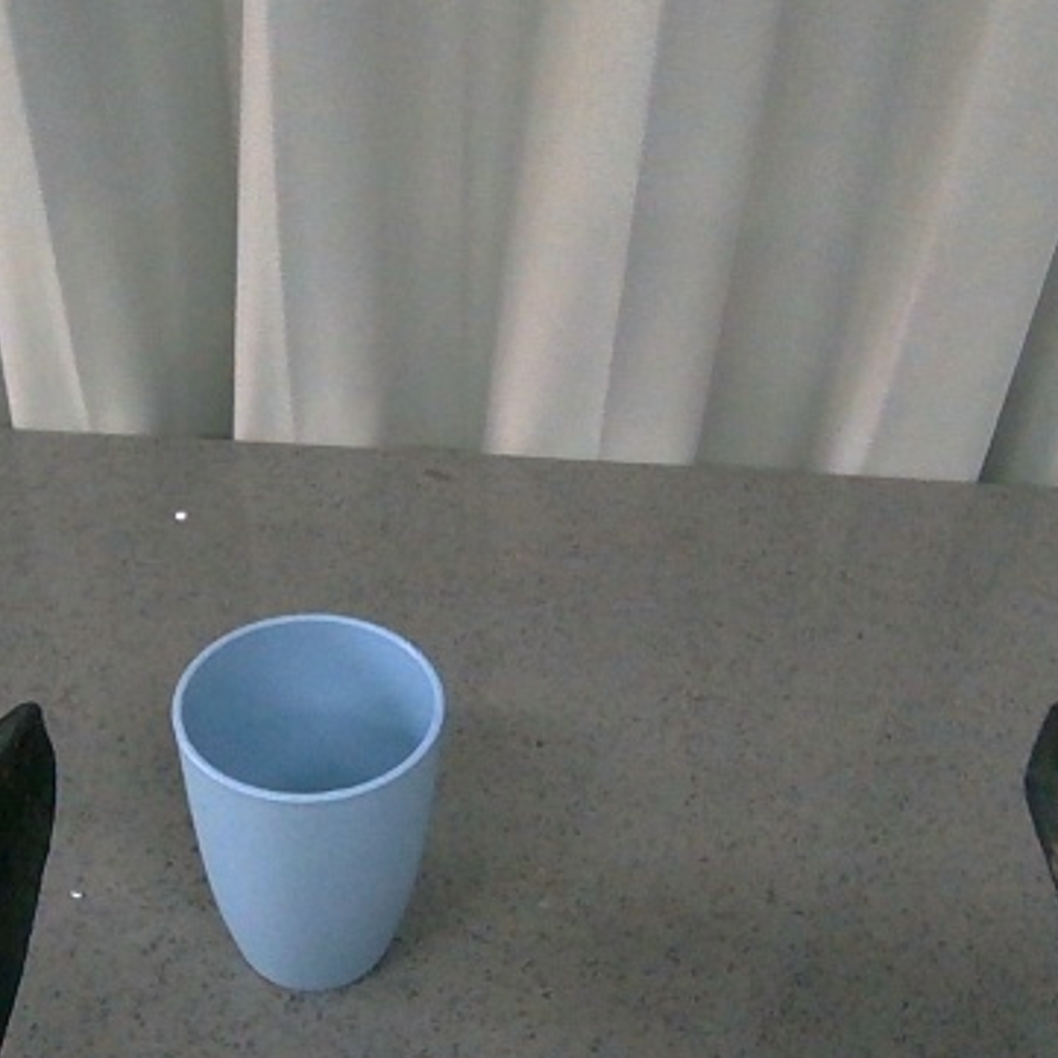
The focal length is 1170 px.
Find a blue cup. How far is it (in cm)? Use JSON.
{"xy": [309, 716], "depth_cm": 39.5}
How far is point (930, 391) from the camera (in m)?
0.647
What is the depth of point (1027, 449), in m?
0.695
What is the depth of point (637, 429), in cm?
68.0
